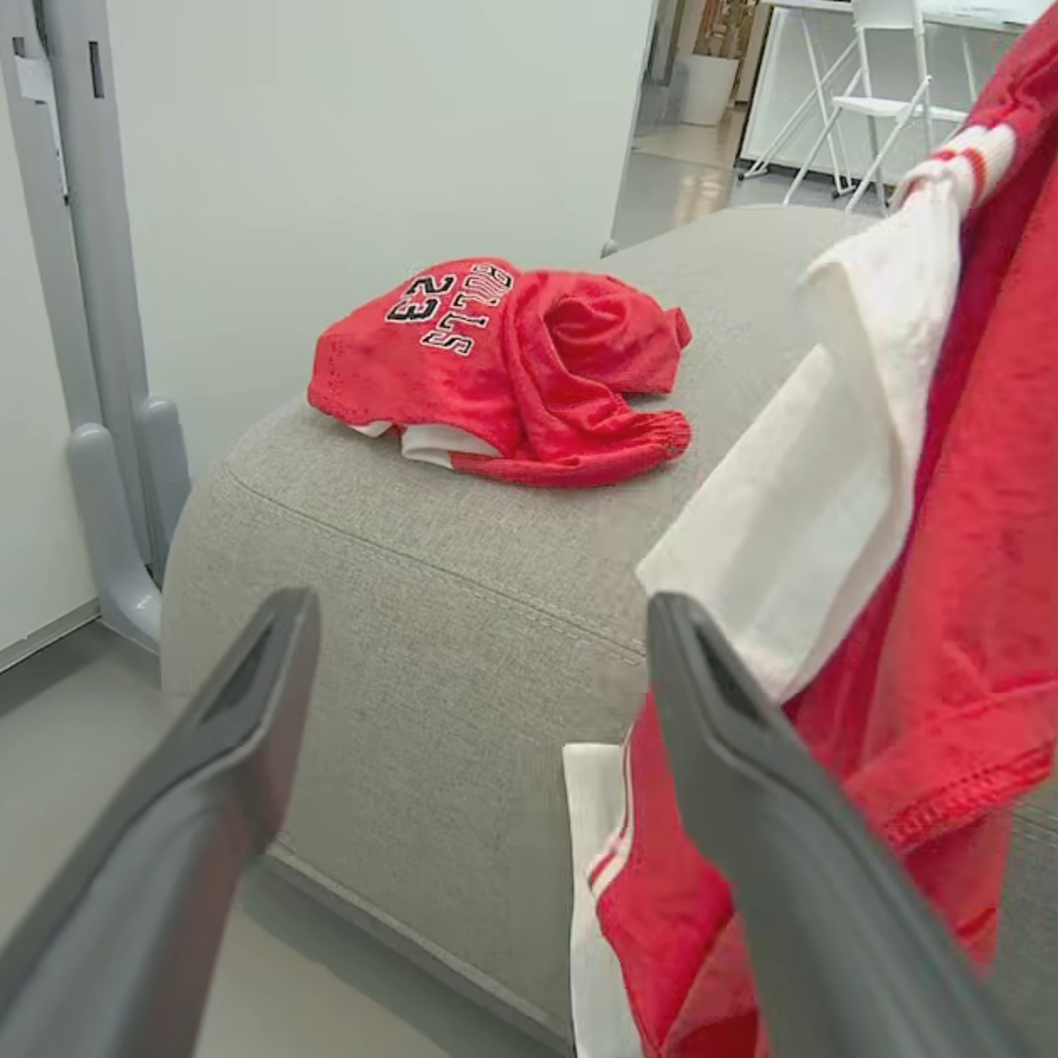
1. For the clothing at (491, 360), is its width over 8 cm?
yes
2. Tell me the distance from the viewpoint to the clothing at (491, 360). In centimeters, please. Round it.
40 cm
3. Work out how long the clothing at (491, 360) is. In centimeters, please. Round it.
18 cm
